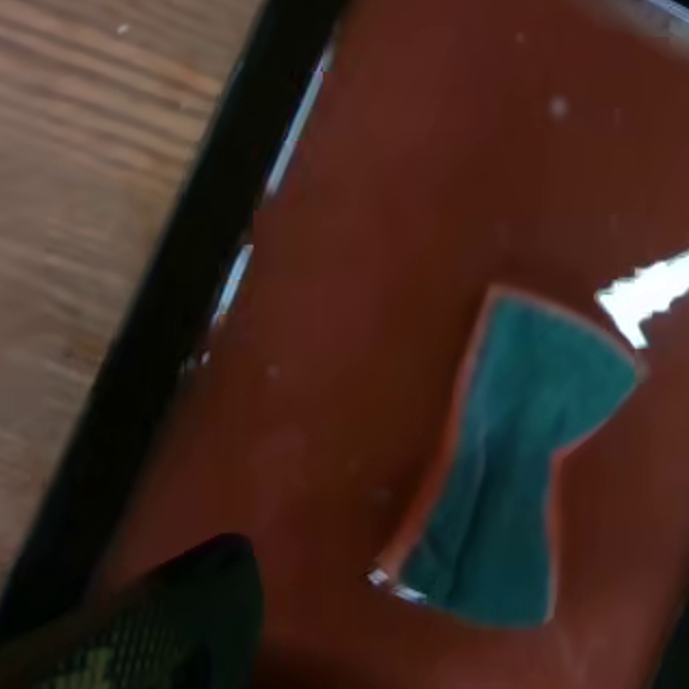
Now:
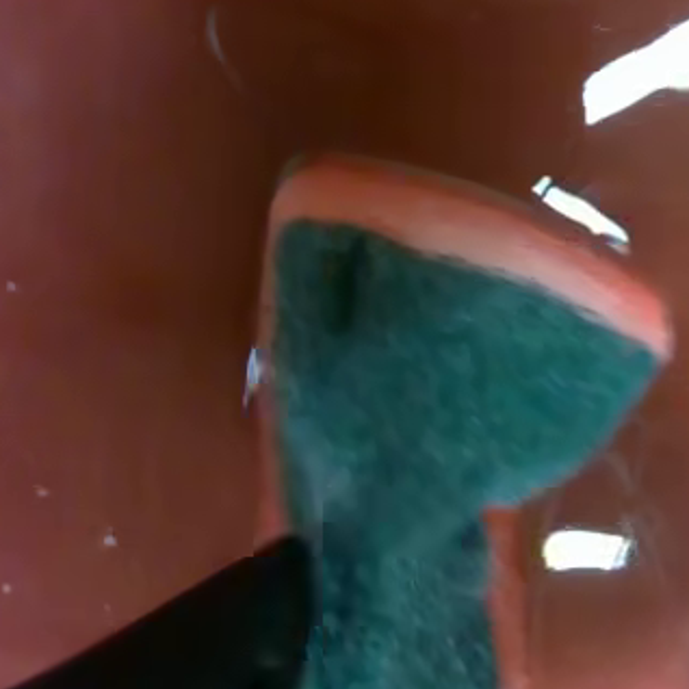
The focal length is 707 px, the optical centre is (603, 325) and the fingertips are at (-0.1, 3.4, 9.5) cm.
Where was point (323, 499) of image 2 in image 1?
[485, 430]
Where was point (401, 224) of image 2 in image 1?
[543, 306]
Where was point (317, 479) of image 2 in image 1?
[483, 421]
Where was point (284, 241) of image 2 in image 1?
[495, 301]
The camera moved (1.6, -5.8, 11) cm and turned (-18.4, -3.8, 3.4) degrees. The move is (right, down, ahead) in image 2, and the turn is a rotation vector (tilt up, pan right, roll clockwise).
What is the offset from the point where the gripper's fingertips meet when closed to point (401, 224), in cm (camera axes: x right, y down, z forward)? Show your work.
Match in image 1: (543, 306)
Lens distortion: small
Corrected for the turn = (543, 306) rotated by (18.4, 3.8, -3.4) degrees = (580, 72)
Parallax in x = 580 - 401 = 179 px
Pixels from centre = 580 - 603 = -23 px
Depth = (focal length · move right - pixels from centre · move ahead) / parallax = (707 · 1.6 - (-23) · 11) / 179 = (1131.2 - (-253)) / 179 = 1384.2 / 179 = 7.7 cm
Right of the camera = (x - centre x) · depth / focal length = (401 - 603) · 7.7 / 707 = -2.2 cm
Down from the camera = (y - centre y) · depth / focal length = (224 - 325) · 7.7 / 707 = -1.1 cm
Offset = (right, down, depth) - fingertips = (-2.2, -1.1, 7.7) - (-0.1, 3.4, 9.5) = (-2.1, -4.5, -1.8) cm
Would the fingertips close on that exact spot? no
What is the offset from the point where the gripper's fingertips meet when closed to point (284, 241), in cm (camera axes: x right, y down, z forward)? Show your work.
Match in image 1: (495, 301)
Lens distortion: small
Corrected for the turn = (495, 301) rotated by (18.4, 3.8, -3.4) degrees = (529, 70)
Parallax in x = 529 - 284 = 245 px
Pixels from centre = 529 - 603 = -74 px
Depth = (focal length · move right - pixels from centre · move ahead) / parallax = (707 · 1.6 - (-74) · 11) / 245 = (1131.2 - (-814)) / 245 = 1945.2 / 245 = 7.9 cm
Right of the camera = (x - centre x) · depth / focal length = (284 - 603) · 7.9 / 707 = -3.6 cm
Down from the camera = (y - centre y) · depth / focal length = (241 - 325) · 7.9 / 707 = -0.9 cm
Offset = (right, down, depth) - fingertips = (-3.6, -0.9, 7.9) - (-0.1, 3.4, 9.5) = (-3.5, -4.3, -1.6) cm
Would the fingertips close on that exact spot? no
